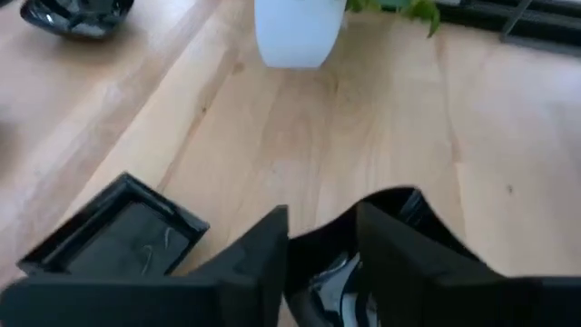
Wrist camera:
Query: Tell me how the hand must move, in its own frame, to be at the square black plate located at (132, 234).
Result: left 0.094m, then down 0.032m, then forward 0.034m
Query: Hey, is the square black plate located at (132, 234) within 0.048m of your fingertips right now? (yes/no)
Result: no
